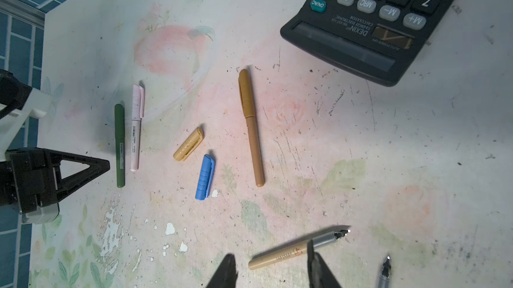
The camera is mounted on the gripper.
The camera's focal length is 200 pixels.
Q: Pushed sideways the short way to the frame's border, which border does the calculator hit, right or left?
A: Right.
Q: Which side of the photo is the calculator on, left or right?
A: Right.
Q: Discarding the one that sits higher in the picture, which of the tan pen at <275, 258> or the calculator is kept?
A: The tan pen.
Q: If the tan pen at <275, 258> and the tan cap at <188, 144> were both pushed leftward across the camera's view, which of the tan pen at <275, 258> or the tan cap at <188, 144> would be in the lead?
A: The tan cap.
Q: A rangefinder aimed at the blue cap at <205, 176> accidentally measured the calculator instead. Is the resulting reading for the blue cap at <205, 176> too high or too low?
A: Too low.
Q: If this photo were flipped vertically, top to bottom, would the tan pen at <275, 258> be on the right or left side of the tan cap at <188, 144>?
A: Right.
